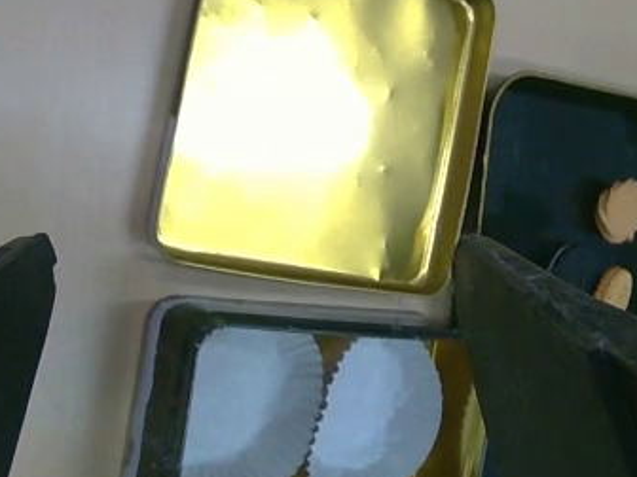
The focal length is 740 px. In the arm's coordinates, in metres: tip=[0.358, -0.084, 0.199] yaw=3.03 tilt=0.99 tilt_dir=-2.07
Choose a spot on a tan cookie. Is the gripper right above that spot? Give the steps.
Tan cookie: pixel (624, 205)
Going straight down, the gripper lands at: (51, 205)
Gap right in the image: about 0.353 m
Gap up in the image: about -0.012 m
Image right, in the arm's axes = (cos(yaw), sin(yaw)) = (cos(3.03), sin(3.03)) = (-0.994, 0.111)
Image up, in the arm's axes = (-sin(yaw), cos(yaw)) = (-0.111, -0.994)
Move = gap right * image right + gap up * image up = 0.353 * (-0.994, 0.111) + (-0.012) * (-0.111, -0.994) = (-0.350, 0.051) m
Target = tip + move = (0.358, -0.084) + (-0.350, 0.051) = (0.008, -0.033) m
Distance to move = sqrt((-0.350)^2 + 0.051^2) = 0.354 m
Lined up (within 0.02 m)? 0.354 >= 0.02, so no
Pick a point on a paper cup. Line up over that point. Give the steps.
Paper cup: pixel (380, 423)
Going straight down, the gripper lands at: (51, 205)
Gap right in the image: about 0.165 m
Gap up in the image: about -0.120 m
Image right, in the arm's axes = (cos(yaw), sin(yaw)) = (cos(3.03), sin(3.03)) = (-0.994, 0.111)
Image up, in the arm's axes = (-sin(yaw), cos(yaw)) = (-0.111, -0.994)
Move = gap right * image right + gap up * image up = 0.165 * (-0.994, 0.111) + (-0.120) * (-0.111, -0.994) = (-0.151, 0.138) m
Target = tip + move = (0.358, -0.084) + (-0.151, 0.138) = (0.207, 0.054) m
Distance to move = sqrt((-0.151)^2 + 0.138^2) = 0.205 m
Lined up before moving (within 0.02 m)? 0.205 >= 0.02, so no
